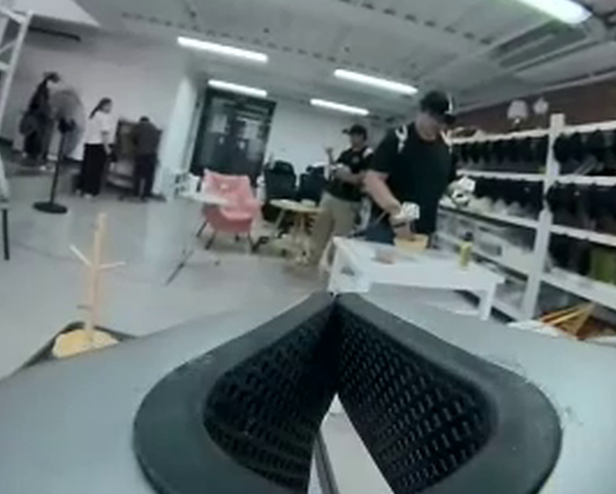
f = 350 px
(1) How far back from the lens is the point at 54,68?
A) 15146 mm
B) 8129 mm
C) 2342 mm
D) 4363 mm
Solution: D)
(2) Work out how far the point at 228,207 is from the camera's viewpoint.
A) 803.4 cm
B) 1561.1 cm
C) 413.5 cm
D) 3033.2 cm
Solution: C)
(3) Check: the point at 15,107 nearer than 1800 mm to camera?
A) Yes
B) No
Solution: B)
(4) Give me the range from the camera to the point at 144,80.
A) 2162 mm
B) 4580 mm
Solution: B)
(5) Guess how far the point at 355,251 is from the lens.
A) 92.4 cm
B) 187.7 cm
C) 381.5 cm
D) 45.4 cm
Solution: B)
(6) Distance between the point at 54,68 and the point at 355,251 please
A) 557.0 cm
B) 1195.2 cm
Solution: A)
